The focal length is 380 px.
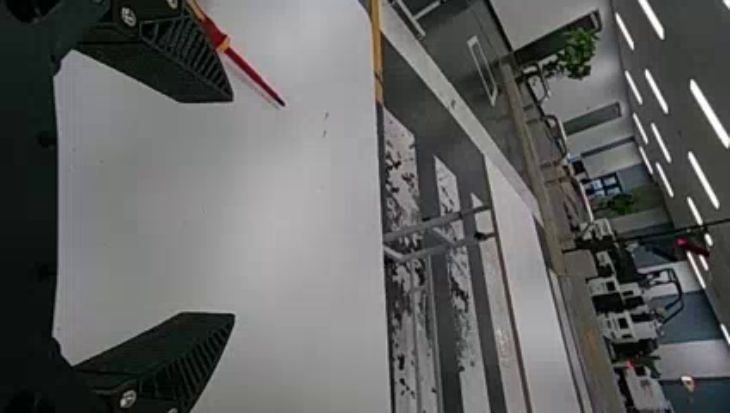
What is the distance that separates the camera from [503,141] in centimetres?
551.5

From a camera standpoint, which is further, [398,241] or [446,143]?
[446,143]

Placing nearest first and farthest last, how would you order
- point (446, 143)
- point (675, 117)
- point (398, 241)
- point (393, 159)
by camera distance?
point (398, 241), point (393, 159), point (446, 143), point (675, 117)

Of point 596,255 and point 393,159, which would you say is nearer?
point 393,159

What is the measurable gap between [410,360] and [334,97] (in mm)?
1588

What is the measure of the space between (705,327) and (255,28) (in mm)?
10585

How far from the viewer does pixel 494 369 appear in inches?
107.46

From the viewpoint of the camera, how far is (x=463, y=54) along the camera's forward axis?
5175 millimetres

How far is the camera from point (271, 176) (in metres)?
0.45

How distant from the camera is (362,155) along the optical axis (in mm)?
640

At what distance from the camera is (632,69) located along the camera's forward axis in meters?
7.24

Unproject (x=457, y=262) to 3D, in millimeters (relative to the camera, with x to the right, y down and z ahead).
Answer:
(637, 426, 2763)

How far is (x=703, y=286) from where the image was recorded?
7879 millimetres

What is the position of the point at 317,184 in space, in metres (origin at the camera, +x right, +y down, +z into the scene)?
(-0.073, -0.027, 0.518)

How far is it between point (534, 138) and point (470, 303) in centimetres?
522.8

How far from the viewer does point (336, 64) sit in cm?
66.8

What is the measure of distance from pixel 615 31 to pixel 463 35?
3.75 m

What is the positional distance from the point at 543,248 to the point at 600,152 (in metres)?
3.97

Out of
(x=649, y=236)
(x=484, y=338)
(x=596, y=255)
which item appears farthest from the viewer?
(x=596, y=255)

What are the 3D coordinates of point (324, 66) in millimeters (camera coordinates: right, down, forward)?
(-78, -235, 633)

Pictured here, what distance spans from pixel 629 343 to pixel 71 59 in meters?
9.15

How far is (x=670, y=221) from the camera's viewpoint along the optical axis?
304.68 inches

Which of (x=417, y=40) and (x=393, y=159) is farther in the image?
(x=417, y=40)
